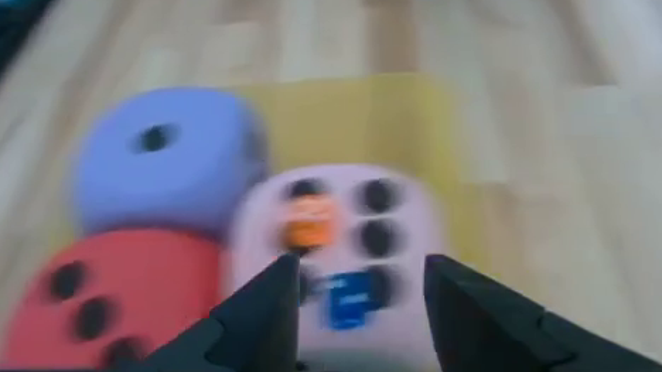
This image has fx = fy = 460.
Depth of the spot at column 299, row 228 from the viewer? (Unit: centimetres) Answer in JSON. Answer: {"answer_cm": 16.7}
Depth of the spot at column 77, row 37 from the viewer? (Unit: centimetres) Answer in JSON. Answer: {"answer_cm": 41.9}
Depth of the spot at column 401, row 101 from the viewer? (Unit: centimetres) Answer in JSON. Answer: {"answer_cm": 32.7}
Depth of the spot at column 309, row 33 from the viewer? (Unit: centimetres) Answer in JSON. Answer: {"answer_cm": 38.6}
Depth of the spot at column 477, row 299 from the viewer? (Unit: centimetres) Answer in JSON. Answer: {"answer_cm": 8.0}
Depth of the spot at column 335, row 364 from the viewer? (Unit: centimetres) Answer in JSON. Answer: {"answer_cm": 14.9}
